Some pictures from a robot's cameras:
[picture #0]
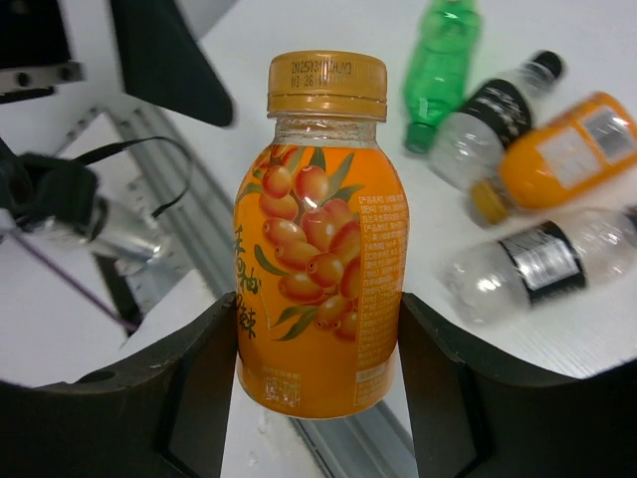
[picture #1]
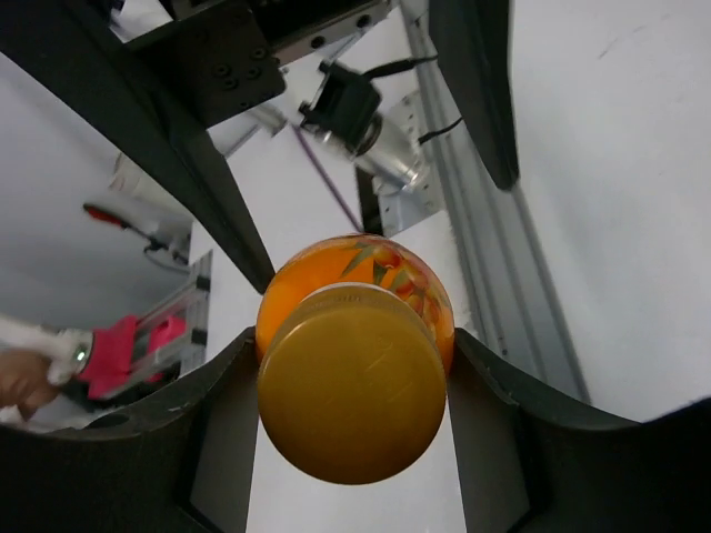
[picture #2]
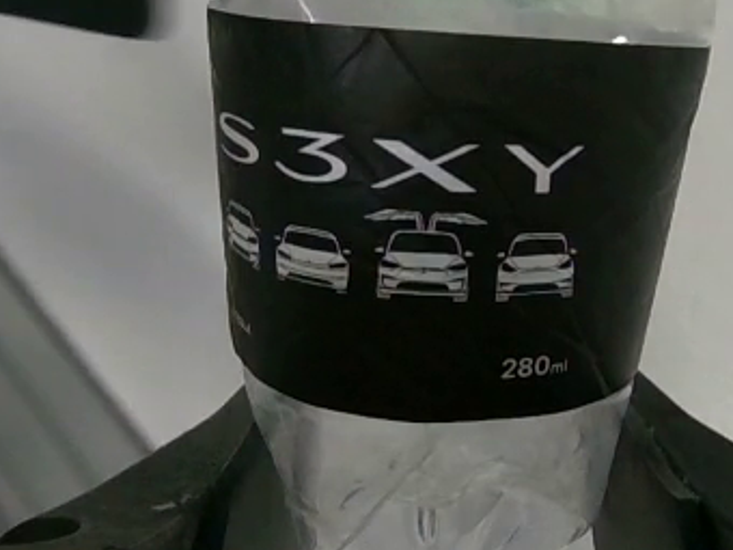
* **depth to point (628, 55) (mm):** 89
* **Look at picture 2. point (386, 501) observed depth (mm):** 102
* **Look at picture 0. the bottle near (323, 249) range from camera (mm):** 114
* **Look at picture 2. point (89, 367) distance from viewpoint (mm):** 390
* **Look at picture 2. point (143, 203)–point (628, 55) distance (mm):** 344
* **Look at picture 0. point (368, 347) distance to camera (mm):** 126
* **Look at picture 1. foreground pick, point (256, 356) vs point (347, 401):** point (347, 401)
